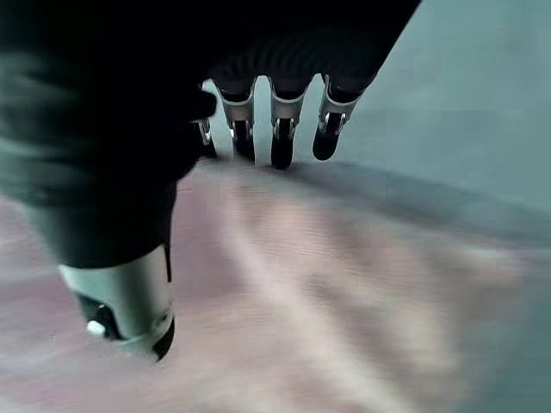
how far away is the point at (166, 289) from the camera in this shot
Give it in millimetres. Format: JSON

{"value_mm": 83}

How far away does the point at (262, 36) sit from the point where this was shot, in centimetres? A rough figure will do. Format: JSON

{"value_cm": 7}

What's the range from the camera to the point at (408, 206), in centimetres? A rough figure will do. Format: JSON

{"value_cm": 17}

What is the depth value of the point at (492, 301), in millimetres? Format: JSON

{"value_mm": 155}

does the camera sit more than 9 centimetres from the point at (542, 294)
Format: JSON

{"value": true}

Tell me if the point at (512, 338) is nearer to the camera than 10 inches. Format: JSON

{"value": true}

